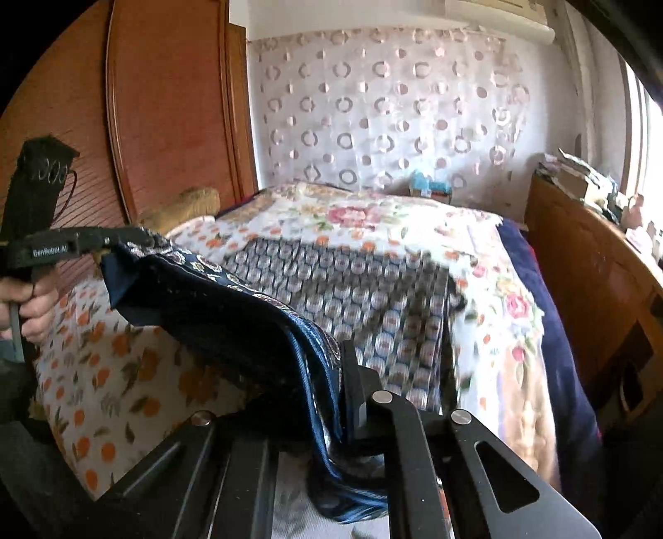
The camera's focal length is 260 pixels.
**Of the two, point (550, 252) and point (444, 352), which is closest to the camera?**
point (444, 352)

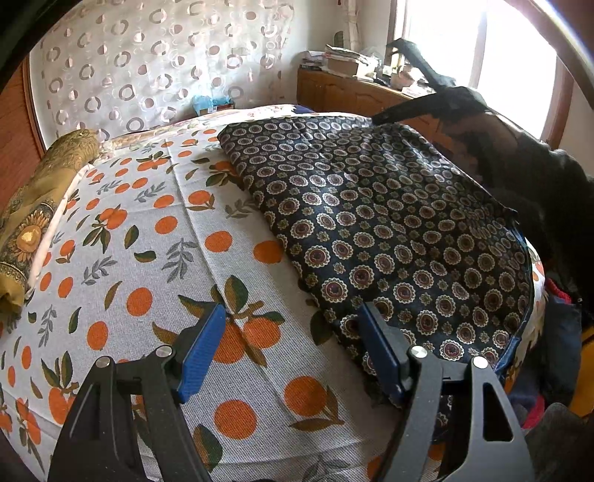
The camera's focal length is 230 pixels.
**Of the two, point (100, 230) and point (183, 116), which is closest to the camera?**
point (100, 230)

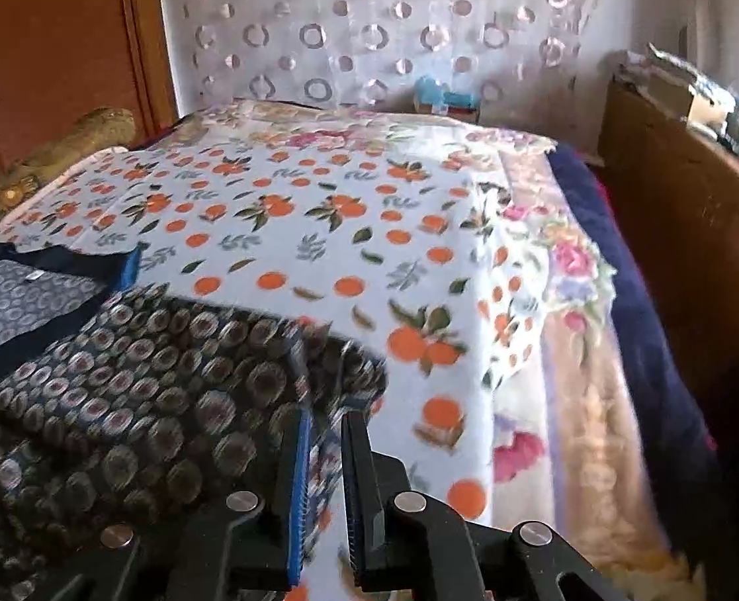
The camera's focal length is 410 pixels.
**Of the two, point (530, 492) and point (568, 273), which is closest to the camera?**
point (530, 492)

